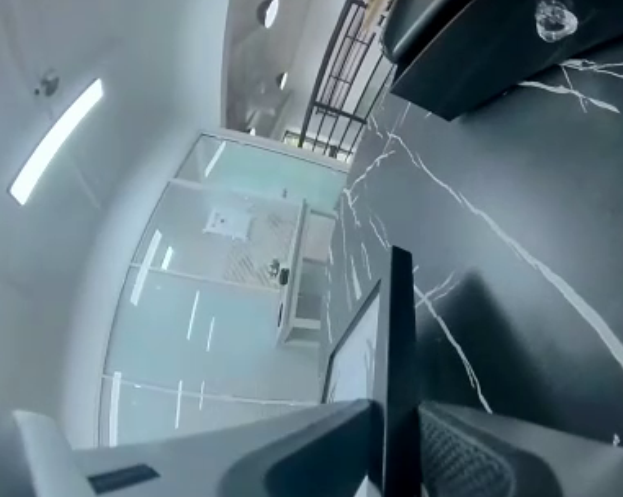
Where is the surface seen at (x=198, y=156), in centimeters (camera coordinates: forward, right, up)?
(341.1, -157.5, 125.5)

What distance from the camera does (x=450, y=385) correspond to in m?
0.119

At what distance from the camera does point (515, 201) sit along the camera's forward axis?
4.04 inches

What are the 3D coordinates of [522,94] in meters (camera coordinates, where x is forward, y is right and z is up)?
(0.107, 0.122, 0.105)

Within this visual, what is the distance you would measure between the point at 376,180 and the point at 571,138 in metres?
0.290

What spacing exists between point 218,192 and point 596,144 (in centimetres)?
344.6

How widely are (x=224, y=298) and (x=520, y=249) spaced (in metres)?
2.750

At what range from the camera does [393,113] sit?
1.173 feet

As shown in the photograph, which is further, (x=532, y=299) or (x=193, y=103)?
(x=193, y=103)

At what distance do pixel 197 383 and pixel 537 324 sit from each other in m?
2.724

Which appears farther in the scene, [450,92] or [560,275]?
[450,92]

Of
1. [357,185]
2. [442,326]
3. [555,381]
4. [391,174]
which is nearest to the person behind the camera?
[555,381]

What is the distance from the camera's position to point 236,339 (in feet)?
7.985

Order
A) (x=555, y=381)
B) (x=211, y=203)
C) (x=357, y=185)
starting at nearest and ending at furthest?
(x=555, y=381)
(x=357, y=185)
(x=211, y=203)

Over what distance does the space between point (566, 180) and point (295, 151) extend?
4.007 meters

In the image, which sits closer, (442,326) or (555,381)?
(555,381)

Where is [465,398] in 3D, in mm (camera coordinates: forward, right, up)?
(104, 82, -85)

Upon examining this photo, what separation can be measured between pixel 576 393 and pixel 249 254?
115.88 inches

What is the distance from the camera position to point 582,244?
61 millimetres

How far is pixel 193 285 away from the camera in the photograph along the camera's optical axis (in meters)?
2.597

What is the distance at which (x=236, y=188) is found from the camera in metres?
3.283

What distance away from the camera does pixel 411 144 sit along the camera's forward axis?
0.262 metres

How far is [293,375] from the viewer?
235.2 cm
